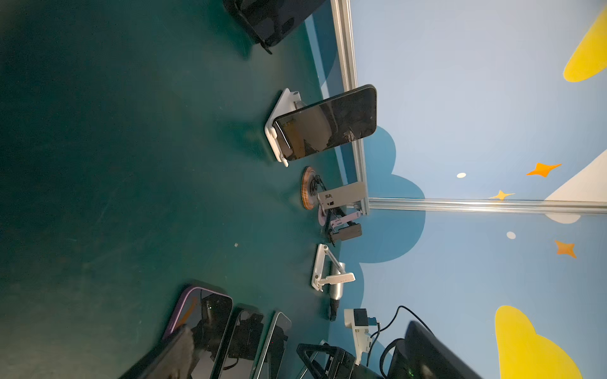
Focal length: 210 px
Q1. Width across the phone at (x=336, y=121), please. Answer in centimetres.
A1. 6.9 centimetres.

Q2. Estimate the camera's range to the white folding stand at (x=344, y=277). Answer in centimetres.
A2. 52.7 centimetres.

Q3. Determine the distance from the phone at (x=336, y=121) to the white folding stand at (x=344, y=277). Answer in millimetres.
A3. 365 millimetres.

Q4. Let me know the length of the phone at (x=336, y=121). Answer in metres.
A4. 0.143 metres.

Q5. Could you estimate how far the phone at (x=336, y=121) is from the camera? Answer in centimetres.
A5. 28.8 centimetres.

